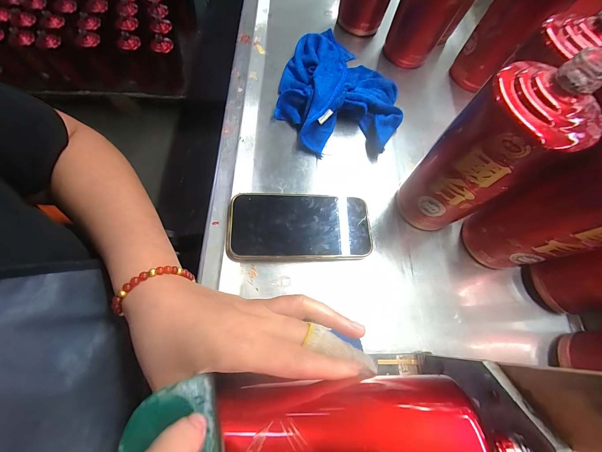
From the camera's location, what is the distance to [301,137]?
0.347m

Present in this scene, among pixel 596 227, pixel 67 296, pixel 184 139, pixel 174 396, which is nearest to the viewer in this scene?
pixel 174 396

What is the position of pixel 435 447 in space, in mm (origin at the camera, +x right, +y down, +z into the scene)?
(76, 125, 153)

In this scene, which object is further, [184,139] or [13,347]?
[184,139]

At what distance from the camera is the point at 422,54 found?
418 millimetres

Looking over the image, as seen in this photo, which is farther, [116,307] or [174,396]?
[116,307]

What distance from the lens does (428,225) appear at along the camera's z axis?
12.74 inches

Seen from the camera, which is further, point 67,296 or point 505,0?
point 505,0

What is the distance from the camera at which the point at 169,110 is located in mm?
1128

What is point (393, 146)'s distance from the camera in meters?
0.376

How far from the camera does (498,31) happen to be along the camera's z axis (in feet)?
1.167

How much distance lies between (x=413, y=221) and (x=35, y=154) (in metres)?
0.377

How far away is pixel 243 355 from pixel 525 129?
0.235 metres

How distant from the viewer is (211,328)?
6.84 inches

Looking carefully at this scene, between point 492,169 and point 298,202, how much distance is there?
18.7 cm

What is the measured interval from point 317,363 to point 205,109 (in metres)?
1.210

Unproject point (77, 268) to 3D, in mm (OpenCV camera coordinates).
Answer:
(-160, 30, 193)

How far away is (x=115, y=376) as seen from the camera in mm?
204

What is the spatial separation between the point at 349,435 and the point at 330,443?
12 mm

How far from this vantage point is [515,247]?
270 mm

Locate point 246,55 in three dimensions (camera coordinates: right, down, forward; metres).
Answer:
(-0.083, -0.256, 0.407)

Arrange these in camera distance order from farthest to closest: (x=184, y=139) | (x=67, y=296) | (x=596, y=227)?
1. (x=184, y=139)
2. (x=596, y=227)
3. (x=67, y=296)

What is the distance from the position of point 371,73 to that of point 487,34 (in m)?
0.154
